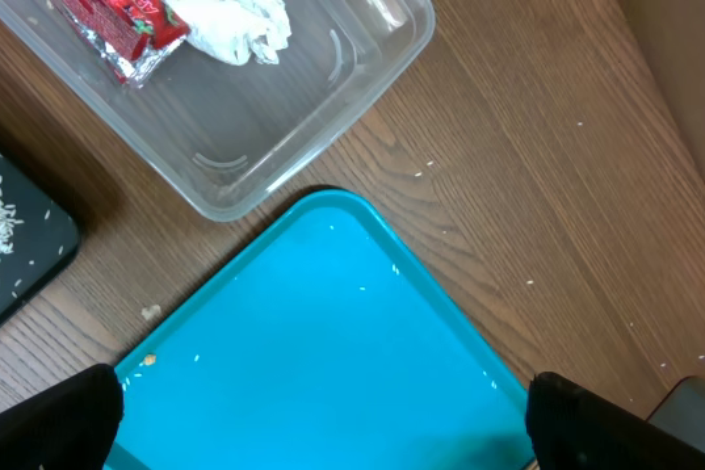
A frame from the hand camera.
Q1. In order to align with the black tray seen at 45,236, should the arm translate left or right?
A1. Left.

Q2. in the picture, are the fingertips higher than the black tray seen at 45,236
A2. No.

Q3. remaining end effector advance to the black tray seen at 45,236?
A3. 197 mm.

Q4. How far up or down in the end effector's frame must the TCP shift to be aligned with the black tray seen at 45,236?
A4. Down: 58 mm.

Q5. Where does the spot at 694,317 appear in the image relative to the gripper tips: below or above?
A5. Above.

